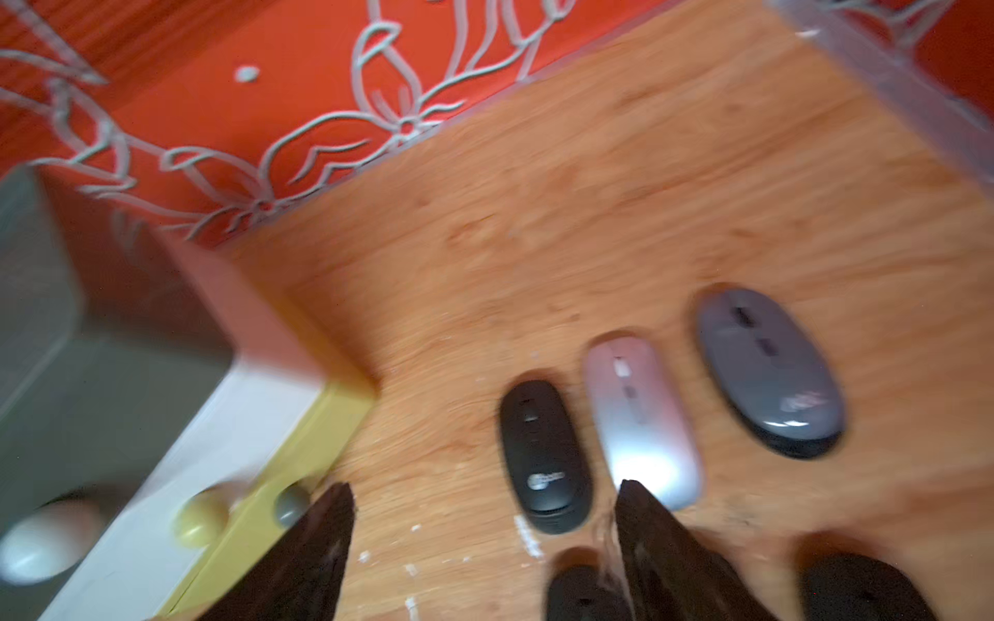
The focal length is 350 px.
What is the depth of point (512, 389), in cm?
28.6
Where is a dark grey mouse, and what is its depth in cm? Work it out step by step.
Position in the image: (771, 373)
Edges: (727, 399), (812, 343)
Span in the image = √((812 - 727)² + (399 - 343)²) = 102 px
Real span ≈ 6.2 cm
Distance = focal length · real span / span in the image = 350 · 6.2 / 102 = 21.3 cm
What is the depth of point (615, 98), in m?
0.373
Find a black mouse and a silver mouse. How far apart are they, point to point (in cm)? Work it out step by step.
Black mouse: pixel (543, 454), depth ≈ 24.7 cm
Silver mouse: pixel (643, 428), depth ≈ 23.8 cm
Difference in the image plane ≈ 7.0 cm
Depth difference = 24.7 - 23.8 = 0.9 cm
Distance = √(difference in the image plane² + depth difference²) = √(7.0² + 0.9²) = 7.1 cm
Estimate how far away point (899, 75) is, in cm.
28.5
